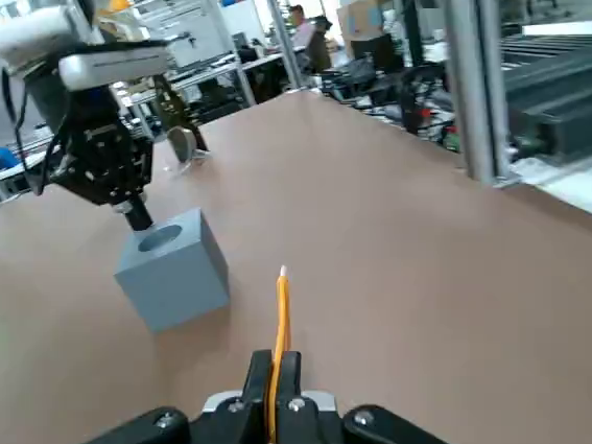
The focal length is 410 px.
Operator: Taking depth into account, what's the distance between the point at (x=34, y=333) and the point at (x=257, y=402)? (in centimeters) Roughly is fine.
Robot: Roughly 51 centimeters in a straight line.
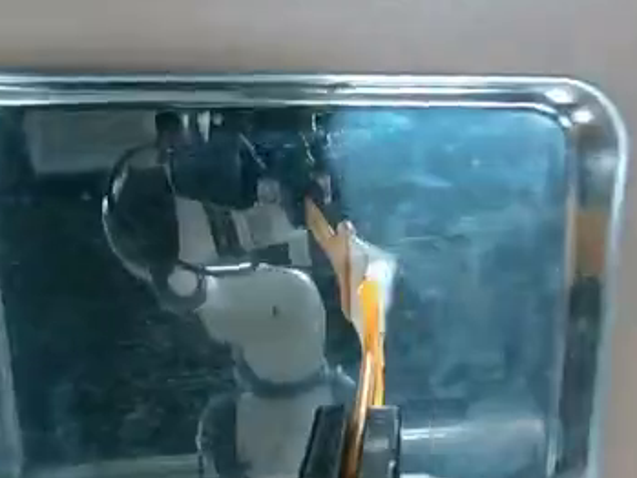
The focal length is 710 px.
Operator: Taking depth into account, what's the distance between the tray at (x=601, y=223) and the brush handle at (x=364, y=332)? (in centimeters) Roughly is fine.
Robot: Roughly 13 centimeters in a straight line.
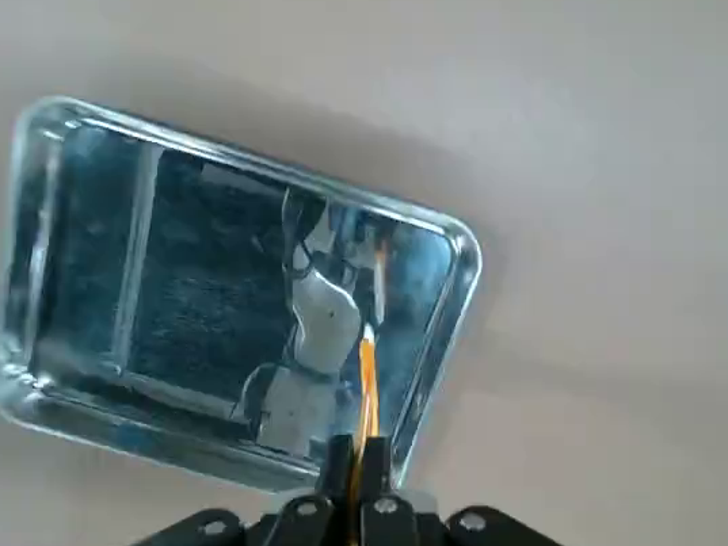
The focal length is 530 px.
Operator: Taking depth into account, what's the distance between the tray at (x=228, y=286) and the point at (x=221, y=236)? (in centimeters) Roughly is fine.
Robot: Roughly 3 centimeters in a straight line.
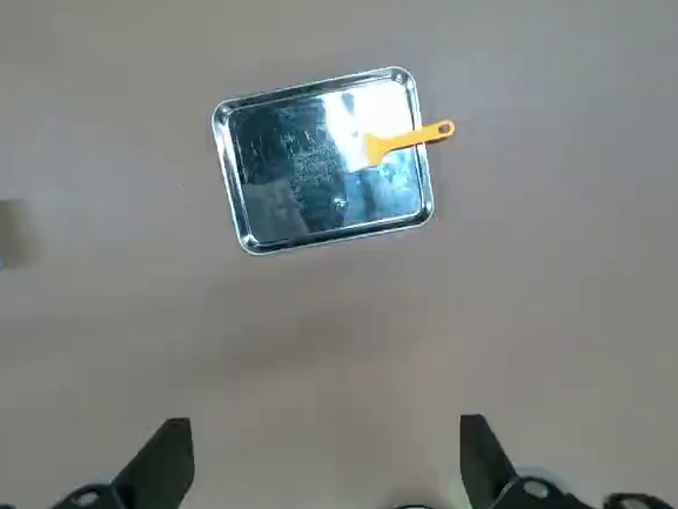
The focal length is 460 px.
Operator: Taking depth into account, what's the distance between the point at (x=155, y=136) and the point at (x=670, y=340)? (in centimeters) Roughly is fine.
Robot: Roughly 77 centimeters in a straight line.
